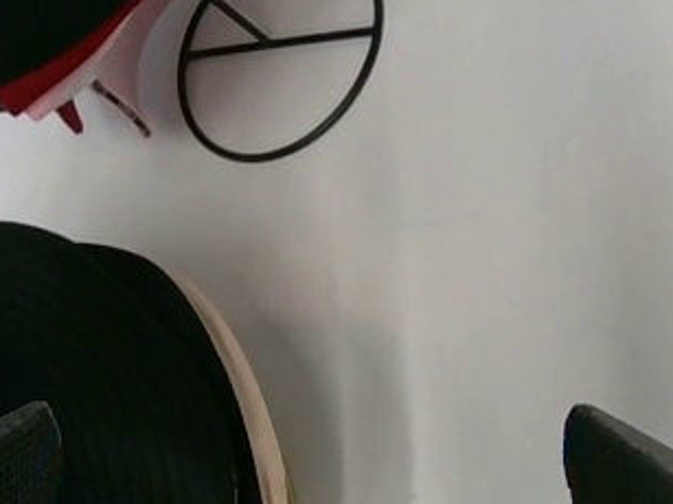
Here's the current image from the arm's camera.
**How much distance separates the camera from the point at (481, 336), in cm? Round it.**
about 41 centimeters

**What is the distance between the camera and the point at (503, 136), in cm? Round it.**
about 43 centimeters

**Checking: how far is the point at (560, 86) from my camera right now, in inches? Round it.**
about 16 inches

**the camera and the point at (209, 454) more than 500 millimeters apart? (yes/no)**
no

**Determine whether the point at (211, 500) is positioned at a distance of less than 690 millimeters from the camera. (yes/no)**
yes

